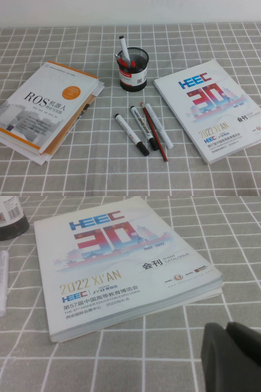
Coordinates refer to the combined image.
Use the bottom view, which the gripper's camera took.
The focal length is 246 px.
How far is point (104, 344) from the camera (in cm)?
27.1
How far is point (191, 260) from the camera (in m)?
0.336
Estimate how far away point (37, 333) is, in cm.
29.2
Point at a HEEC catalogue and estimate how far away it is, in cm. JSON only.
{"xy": [119, 257], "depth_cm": 35.9}
